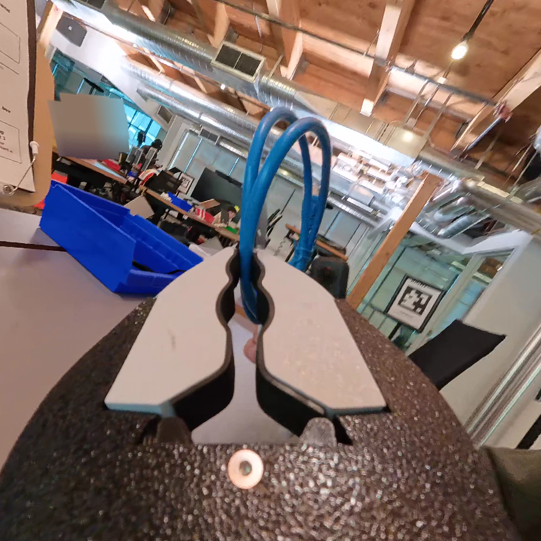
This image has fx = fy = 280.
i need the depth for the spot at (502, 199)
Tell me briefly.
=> 3.15 metres or so.
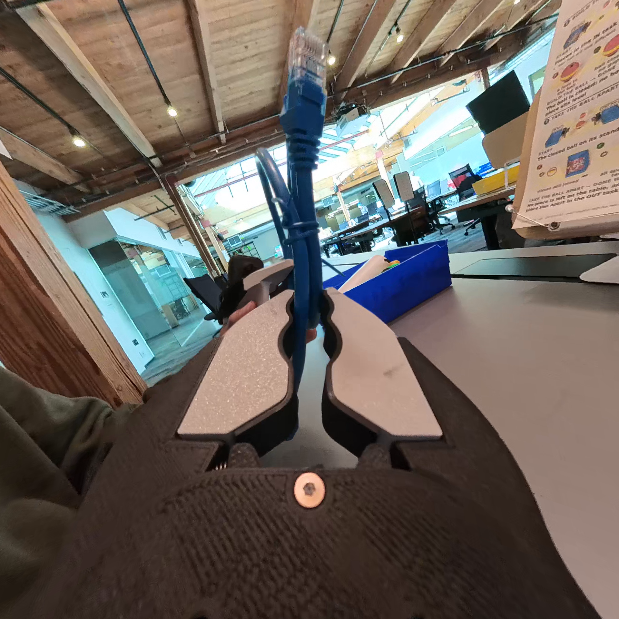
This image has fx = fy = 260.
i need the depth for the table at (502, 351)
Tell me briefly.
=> 0.32 metres or so.
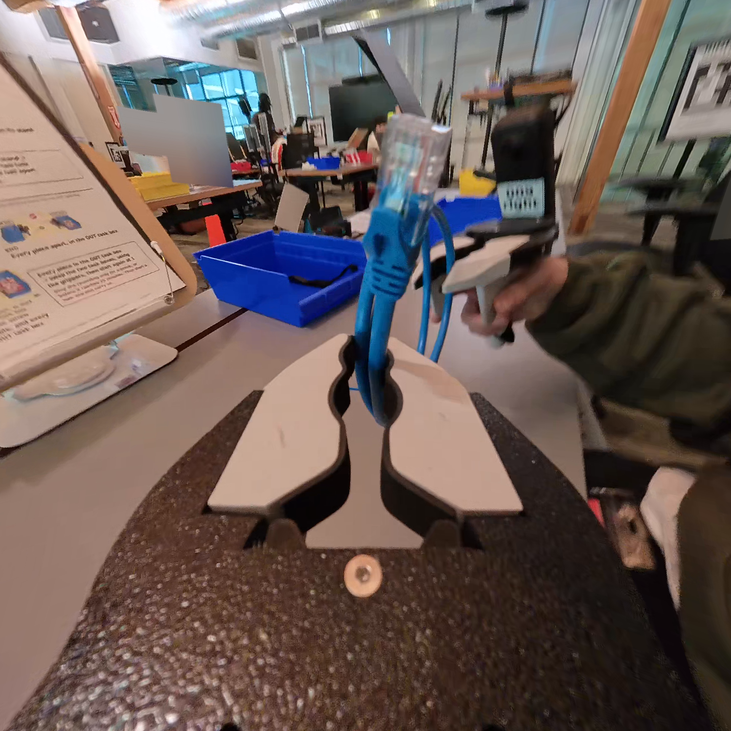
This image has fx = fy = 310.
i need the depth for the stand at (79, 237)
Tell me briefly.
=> 0.38 metres or so.
